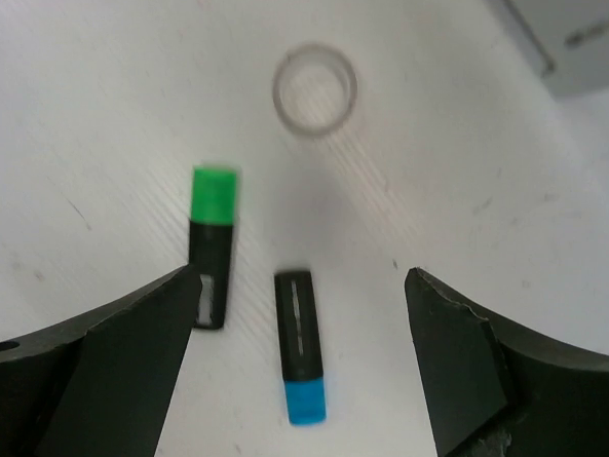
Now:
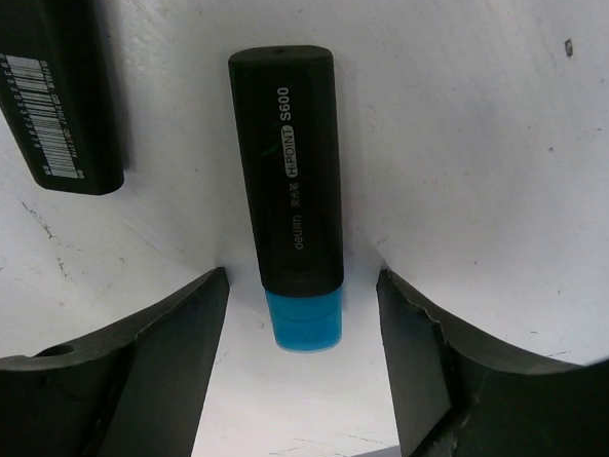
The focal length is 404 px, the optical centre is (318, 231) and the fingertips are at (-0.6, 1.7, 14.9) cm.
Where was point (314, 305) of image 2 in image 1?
[310, 387]
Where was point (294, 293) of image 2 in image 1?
[299, 379]
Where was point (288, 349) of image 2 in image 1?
[297, 426]
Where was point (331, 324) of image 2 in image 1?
[320, 402]
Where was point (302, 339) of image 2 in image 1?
[305, 414]
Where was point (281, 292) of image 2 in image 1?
[293, 378]
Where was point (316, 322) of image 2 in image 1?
[312, 400]
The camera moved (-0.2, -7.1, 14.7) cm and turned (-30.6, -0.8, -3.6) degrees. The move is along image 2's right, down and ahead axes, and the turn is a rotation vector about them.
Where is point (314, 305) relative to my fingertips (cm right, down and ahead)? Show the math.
Match in image 1: (310, 387)
Lens distortion: small
Corrected for the turn = (310, 387) rotated by (30.6, 0.8, 3.6) degrees = (313, 163)
Shift in y = 163 - 305 = -142 px
Pixels from centre = 163 - 231 = -68 px
Depth = (focal length * move down - pixels from centre * move ahead) / shift = (404 * (-7.1) - (-68) * 14.7) / (-142) = (-2868.4 - (-999.6)) / (-142) = -1868.8 / (-142) = 13.2 cm
Right of the camera = (x - centre x) * depth / focal length = (314 - 318) * 13.2 / 404 = -0.1 cm
Down from the camera = (y - centre y) * depth / focal length = (305 - 231) * 13.2 / 404 = 2.4 cm
From the fingertips = (right, down, depth) - fingertips = (-0.1, 2.4, 13.2) - (-0.6, 1.7, 14.9) = (0.5, 0.7, -1.7) cm
Would closing now pinch that exact spot? yes
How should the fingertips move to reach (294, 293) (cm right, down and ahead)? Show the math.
Match in image 1: (299, 379)
Lens distortion: small
Corrected for the turn = (299, 379) rotated by (30.6, 0.8, 3.6) degrees = (303, 155)
Shift in y = 155 - 293 = -138 px
Pixels from centre = 155 - 231 = -76 px
Depth = (focal length * move down - pixels from centre * move ahead) / shift = (404 * (-7.1) - (-76) * 14.7) / (-138) = (-2868.4 - (-1117.2)) / (-138) = -1751.2 / (-138) = 12.7 cm
Right of the camera = (x - centre x) * depth / focal length = (294 - 318) * 12.7 / 404 = -0.8 cm
Down from the camera = (y - centre y) * depth / focal length = (293 - 231) * 12.7 / 404 = 1.9 cm
From the fingertips = (right, down, depth) - fingertips = (-0.8, 1.9, 12.7) - (-0.6, 1.7, 14.9) = (-0.2, 0.2, -2.2) cm
Would closing now pinch that exact spot? maybe
